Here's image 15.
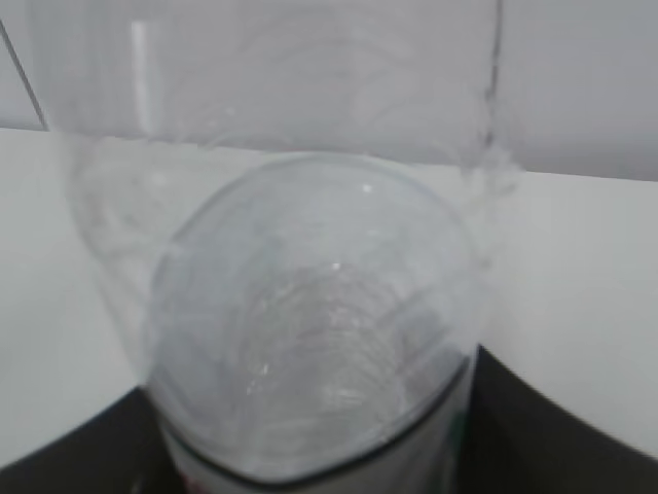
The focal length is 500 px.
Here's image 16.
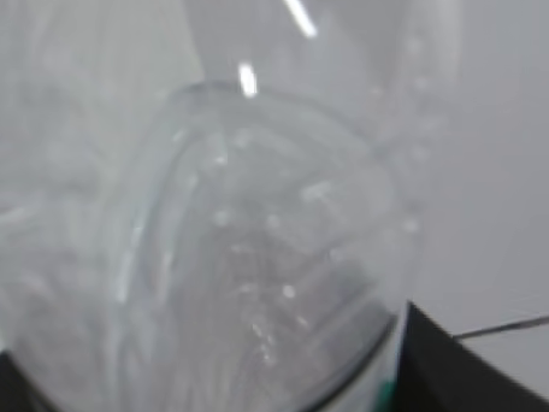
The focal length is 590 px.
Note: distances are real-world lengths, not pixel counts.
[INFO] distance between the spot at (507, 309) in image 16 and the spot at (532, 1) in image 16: 17.7 cm
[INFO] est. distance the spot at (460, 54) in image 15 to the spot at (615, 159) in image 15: 12.6 cm
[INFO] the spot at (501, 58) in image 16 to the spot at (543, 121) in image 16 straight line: 4.3 cm
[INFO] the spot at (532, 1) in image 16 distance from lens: 34.9 cm
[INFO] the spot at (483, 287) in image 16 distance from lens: 35.4 cm
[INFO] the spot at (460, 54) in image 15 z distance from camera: 32.0 cm
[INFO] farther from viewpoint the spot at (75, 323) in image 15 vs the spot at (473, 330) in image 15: The spot at (75, 323) in image 15
